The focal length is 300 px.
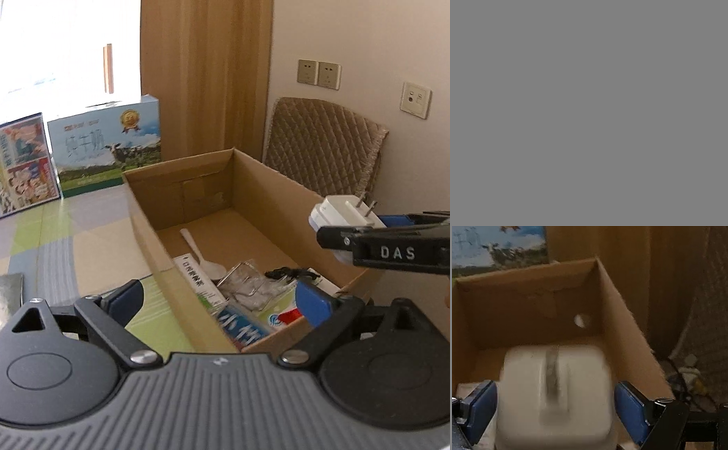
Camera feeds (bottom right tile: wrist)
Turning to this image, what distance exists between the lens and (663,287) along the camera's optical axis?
88.6 centimetres

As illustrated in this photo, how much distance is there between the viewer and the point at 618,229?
755 millimetres

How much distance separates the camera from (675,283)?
0.889 meters

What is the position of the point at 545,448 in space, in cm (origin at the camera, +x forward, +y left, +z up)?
(11.2, 1.7, -4.4)

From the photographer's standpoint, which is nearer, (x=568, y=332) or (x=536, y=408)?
(x=536, y=408)

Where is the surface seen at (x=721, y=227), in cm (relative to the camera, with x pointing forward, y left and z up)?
(66.6, -33.2, 26.4)

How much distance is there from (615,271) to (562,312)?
426 millimetres

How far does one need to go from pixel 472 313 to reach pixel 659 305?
0.635 m

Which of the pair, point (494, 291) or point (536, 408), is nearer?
point (536, 408)

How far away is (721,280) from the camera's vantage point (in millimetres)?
695

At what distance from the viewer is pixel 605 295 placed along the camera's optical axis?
38.0 centimetres

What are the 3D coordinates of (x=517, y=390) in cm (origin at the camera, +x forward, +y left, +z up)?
(12.1, 2.9, -2.2)

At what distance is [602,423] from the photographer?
115 millimetres

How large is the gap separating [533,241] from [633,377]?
400mm

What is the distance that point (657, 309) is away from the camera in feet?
3.035

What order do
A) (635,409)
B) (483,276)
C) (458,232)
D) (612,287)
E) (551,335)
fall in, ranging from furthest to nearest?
(458,232) → (551,335) → (483,276) → (612,287) → (635,409)

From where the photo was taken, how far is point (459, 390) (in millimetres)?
340

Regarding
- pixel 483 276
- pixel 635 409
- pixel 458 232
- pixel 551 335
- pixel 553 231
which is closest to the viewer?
pixel 635 409

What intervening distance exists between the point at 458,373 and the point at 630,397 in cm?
30.5

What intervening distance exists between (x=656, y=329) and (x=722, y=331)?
0.281m

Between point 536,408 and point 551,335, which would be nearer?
point 536,408

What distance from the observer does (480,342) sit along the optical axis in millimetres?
445

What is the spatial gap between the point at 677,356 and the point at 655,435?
863 mm
